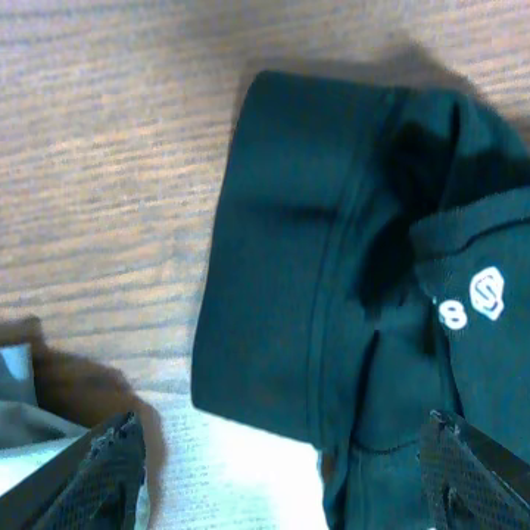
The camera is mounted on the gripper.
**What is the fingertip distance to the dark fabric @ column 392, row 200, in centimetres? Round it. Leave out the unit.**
15

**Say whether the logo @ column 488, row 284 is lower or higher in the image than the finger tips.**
higher

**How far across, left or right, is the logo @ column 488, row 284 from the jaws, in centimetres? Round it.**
8 to the right

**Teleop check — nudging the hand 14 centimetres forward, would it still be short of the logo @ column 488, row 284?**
no

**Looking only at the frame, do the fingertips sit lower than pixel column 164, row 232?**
yes

